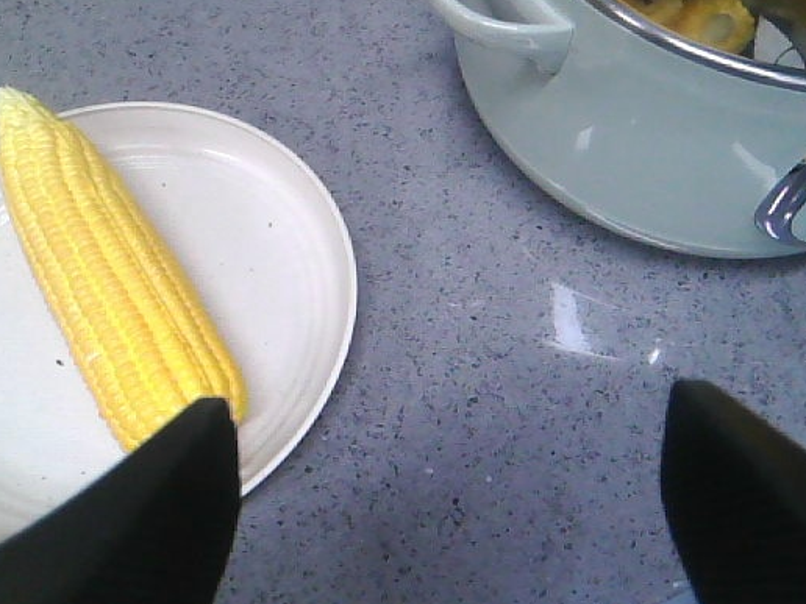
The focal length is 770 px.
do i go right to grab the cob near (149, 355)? no
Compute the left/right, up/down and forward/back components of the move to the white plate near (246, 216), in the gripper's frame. 9.2 cm left, 4.8 cm down and 23.7 cm forward.
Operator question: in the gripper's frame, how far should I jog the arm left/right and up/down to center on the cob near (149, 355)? 10.7 cm left and 6.8 cm down.
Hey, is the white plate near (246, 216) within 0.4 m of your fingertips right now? yes
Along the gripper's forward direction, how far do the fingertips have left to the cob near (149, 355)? Roughly 14.5 cm.
